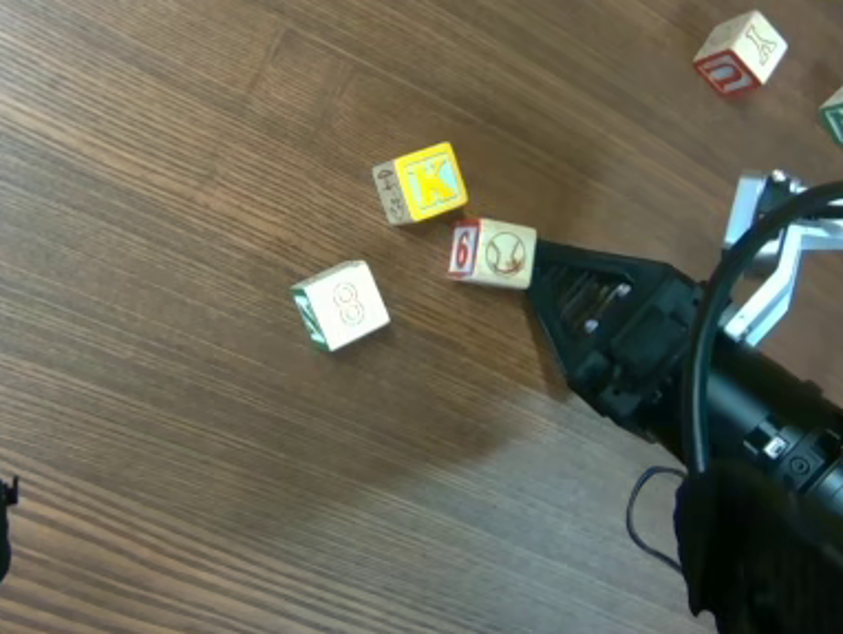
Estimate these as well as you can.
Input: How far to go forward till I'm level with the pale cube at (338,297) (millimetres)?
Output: 194 mm
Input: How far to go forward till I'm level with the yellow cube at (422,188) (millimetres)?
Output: 229 mm
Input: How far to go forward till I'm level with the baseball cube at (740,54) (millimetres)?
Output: 316 mm
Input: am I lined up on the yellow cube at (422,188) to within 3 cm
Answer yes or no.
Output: No
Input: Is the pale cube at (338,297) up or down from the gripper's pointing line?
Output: Down
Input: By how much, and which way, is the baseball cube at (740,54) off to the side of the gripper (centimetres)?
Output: 21 cm to the right
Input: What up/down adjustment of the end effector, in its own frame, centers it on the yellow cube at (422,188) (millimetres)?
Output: 48 mm down
